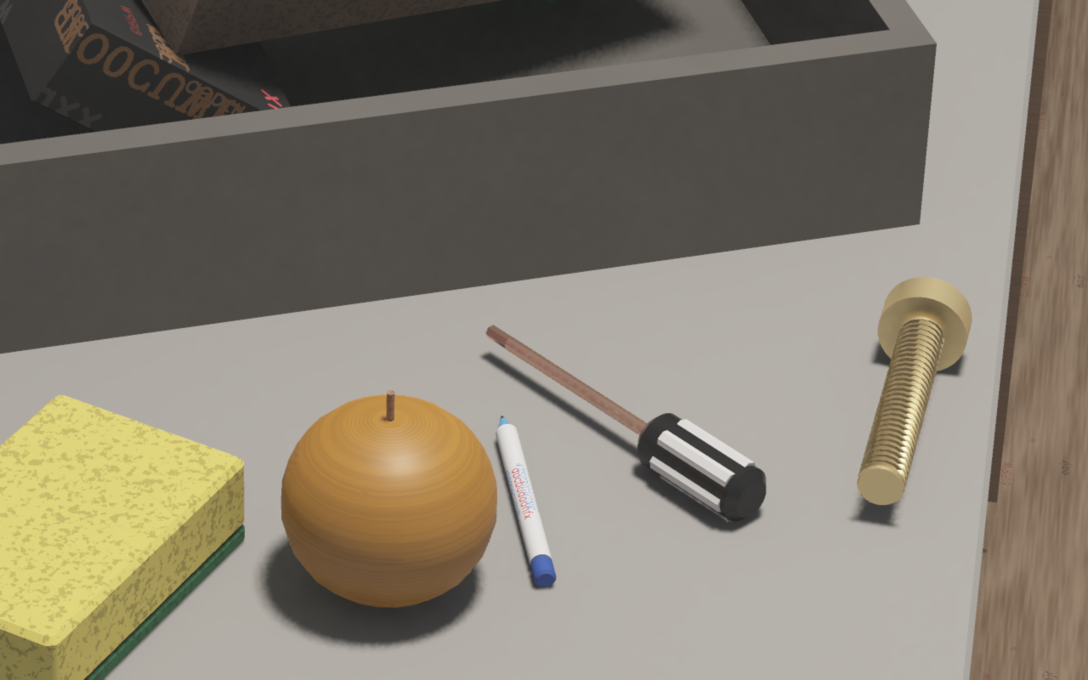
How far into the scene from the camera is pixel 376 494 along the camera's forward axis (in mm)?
1336

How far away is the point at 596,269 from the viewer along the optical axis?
1.536 meters

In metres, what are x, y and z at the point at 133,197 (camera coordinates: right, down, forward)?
(-0.137, -0.048, 1.464)

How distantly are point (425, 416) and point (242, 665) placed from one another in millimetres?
95

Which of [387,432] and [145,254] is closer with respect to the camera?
[387,432]

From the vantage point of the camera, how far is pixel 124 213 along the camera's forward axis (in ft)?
4.810

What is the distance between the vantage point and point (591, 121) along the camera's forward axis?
1501 mm

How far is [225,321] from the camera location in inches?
59.16

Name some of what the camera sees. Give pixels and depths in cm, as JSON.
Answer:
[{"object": "pen", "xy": [525, 504], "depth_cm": 141.0}]

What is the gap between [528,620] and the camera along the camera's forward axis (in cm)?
137.2

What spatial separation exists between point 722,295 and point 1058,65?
1769 millimetres

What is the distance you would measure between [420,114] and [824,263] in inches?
6.40

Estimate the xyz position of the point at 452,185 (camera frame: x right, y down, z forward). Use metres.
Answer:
(-0.031, -0.053, 1.499)

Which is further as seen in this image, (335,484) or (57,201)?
(57,201)

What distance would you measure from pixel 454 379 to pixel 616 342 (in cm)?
6.0

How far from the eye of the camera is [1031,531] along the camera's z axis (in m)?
2.779

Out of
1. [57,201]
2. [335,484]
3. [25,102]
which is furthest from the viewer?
[25,102]

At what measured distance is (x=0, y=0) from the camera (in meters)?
1.560
